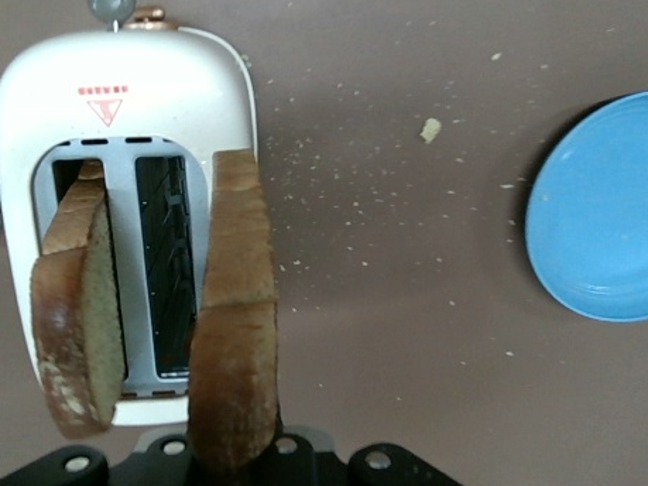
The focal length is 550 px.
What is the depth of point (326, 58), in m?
0.418
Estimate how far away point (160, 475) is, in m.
0.107
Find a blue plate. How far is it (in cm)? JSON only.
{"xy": [624, 222], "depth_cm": 46.2}
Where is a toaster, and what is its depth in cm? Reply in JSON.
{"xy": [144, 98], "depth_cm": 26.2}
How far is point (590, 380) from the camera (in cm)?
51.1
